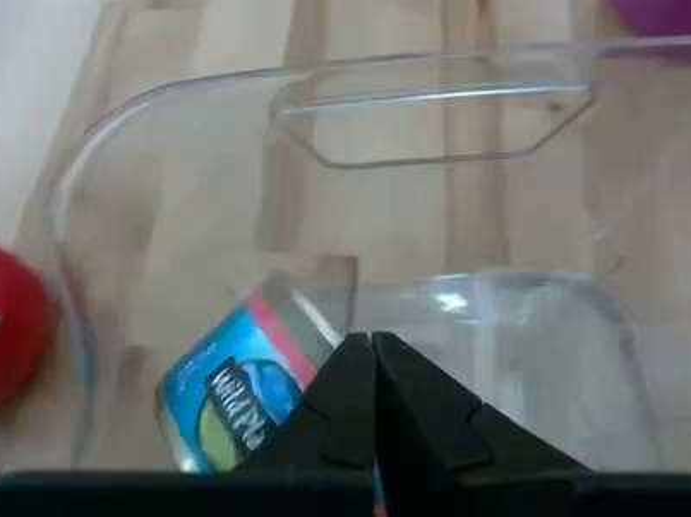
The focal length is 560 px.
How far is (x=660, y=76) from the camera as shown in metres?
0.245

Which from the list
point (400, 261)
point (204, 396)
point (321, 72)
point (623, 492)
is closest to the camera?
point (623, 492)

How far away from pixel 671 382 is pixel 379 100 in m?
0.158

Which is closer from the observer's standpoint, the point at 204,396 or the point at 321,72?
the point at 204,396

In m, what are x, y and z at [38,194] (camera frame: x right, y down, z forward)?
(-0.135, -0.028, 0.238)

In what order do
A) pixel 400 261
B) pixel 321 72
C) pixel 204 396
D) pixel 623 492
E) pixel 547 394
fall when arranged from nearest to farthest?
1. pixel 623 492
2. pixel 204 396
3. pixel 547 394
4. pixel 400 261
5. pixel 321 72

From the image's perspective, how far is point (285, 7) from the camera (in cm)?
27.3

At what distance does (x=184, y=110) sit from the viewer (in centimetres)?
25.2

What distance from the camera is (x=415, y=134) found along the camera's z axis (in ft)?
0.787

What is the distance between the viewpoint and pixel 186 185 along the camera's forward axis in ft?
0.773

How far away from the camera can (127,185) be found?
0.778 feet

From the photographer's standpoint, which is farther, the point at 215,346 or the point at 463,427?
the point at 215,346

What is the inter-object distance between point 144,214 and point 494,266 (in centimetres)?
14.4

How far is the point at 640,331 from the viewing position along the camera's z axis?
0.664ft

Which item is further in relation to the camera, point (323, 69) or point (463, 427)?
point (323, 69)

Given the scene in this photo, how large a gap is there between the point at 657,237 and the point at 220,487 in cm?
22.3

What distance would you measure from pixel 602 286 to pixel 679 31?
121mm

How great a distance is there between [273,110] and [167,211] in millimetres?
66

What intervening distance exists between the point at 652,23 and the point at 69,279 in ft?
0.886

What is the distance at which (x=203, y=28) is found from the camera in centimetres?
27.1

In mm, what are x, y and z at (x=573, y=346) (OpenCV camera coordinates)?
(81, 32, 201)

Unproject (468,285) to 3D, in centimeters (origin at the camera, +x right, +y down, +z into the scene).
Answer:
(4.6, 1.0, 21.2)

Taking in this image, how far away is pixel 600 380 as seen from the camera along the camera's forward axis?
196mm
